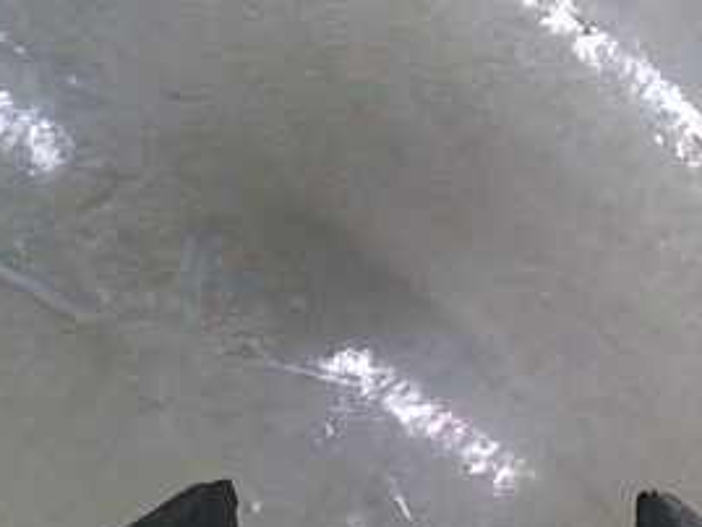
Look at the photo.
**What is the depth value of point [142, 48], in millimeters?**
Its depth is about 177 mm.

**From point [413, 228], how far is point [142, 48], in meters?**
They're about 0.055 m apart.

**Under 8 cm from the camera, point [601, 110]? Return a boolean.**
False

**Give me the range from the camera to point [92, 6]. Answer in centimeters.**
Maybe 17.5 cm.

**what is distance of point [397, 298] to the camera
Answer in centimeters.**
I'd estimate 19.1 cm.

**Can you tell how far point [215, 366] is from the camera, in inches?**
Somewhere near 7.6 in.

